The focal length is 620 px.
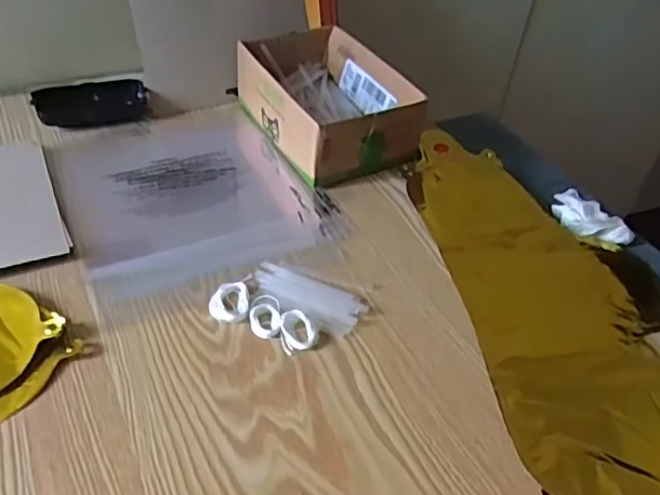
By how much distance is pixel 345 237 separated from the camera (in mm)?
550

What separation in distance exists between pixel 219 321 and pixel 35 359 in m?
0.128

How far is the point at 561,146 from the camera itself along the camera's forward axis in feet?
3.497

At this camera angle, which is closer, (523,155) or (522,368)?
(522,368)

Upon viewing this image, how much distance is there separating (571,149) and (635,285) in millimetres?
562

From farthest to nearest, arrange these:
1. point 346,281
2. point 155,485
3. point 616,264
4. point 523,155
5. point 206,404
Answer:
point 523,155, point 616,264, point 346,281, point 206,404, point 155,485

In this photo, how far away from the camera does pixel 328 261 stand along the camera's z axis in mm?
527

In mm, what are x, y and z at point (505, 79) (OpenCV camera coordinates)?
(299, -286, 1054)

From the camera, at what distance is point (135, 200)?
1.872 feet

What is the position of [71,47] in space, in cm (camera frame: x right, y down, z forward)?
(-31.0, -24.1, 74.3)

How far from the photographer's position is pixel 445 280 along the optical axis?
1.689 feet

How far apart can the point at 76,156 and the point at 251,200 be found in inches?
7.25

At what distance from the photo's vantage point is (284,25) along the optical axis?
0.723 meters

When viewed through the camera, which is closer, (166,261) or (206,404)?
(206,404)

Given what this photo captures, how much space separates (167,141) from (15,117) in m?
0.167

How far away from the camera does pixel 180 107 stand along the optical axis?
27.35 inches

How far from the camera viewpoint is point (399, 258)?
0.533 meters

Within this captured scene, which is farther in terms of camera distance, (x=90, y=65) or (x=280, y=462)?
(x=90, y=65)

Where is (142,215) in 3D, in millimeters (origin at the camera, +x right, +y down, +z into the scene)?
(-169, -29, 557)

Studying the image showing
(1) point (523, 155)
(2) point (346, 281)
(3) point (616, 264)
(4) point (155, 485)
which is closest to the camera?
(4) point (155, 485)

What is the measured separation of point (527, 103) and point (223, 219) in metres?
0.685

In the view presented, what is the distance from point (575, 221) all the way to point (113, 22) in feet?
1.910

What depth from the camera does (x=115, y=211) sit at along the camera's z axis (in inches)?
21.90
